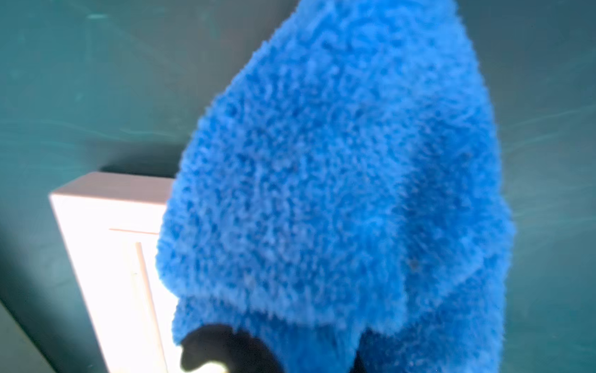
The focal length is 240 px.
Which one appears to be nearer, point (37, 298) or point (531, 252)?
point (531, 252)

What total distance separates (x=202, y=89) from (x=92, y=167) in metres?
0.07

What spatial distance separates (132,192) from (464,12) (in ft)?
0.47

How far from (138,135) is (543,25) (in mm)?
162

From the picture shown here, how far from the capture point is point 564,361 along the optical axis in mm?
134

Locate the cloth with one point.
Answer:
(346, 174)

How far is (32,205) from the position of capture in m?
0.12

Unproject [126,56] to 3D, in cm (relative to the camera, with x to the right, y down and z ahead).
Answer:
(-7.0, -4.9, 9.5)

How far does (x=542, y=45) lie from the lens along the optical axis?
0.08 m

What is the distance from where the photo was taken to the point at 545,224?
0.11m

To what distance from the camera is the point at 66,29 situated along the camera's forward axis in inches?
3.66

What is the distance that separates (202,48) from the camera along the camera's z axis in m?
0.09

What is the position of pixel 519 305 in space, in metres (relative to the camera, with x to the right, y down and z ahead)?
(0.114, 0.057, 0.123)

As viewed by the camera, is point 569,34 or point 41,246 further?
point 41,246

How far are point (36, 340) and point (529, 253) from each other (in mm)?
301

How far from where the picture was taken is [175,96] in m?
0.10

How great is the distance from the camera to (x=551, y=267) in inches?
4.49

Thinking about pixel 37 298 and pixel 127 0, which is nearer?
pixel 127 0
